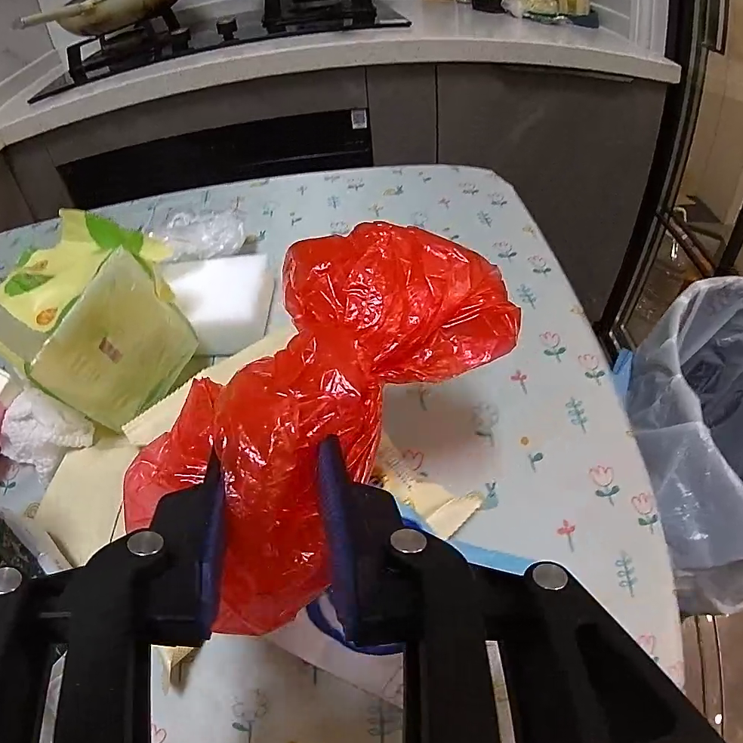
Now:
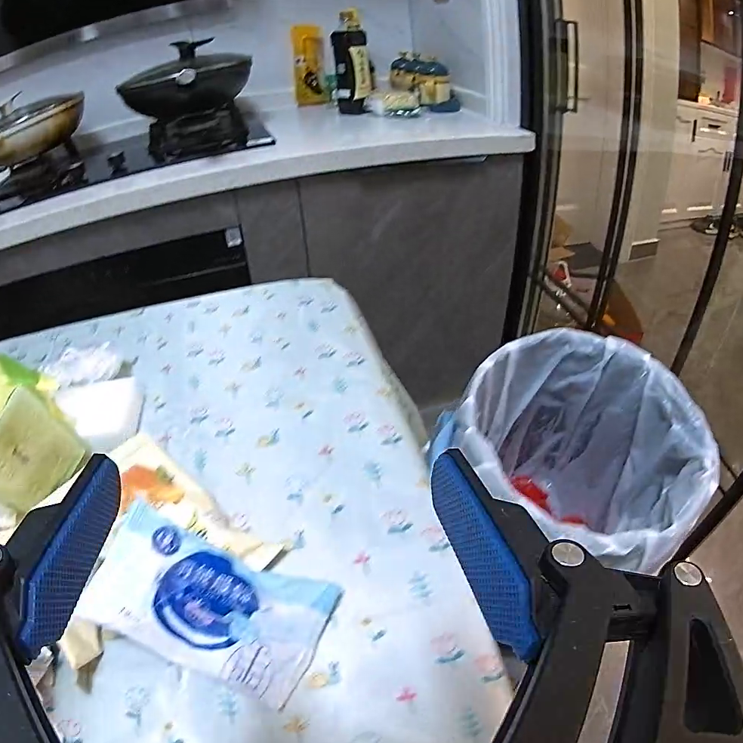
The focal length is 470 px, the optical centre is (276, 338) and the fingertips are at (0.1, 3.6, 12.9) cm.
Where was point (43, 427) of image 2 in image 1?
[145, 311]
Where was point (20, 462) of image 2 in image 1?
[108, 360]
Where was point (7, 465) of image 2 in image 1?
[90, 363]
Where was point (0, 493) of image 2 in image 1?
[75, 401]
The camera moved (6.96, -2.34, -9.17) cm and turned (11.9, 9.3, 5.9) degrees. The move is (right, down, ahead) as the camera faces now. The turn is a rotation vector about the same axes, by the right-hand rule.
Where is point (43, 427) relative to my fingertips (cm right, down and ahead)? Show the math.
Match in image 1: (145, 311)
Lens distortion: too large to triangulate
Estimated depth ≈ 31.8 cm
Right of the camera ≈ -17.6 cm
Down from the camera ≈ 6.8 cm
Offset = (right, down, depth) - fingertips = (-17.6, 6.8, 31.8) - (0.1, 3.6, 12.9) = (-17.7, 3.2, 18.9) cm
Is that point where the fingertips would close? no
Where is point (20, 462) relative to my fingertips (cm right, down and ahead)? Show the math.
Match in image 1: (108, 360)
Lens distortion: too large to triangulate
Estimated depth ≈ 29.8 cm
Right of the camera ≈ -18.8 cm
Down from the camera ≈ 9.1 cm
Offset = (right, down, depth) - fingertips = (-18.8, 9.1, 29.8) - (0.1, 3.6, 12.9) = (-18.9, 5.5, 16.9) cm
Is that point where the fingertips would close? no
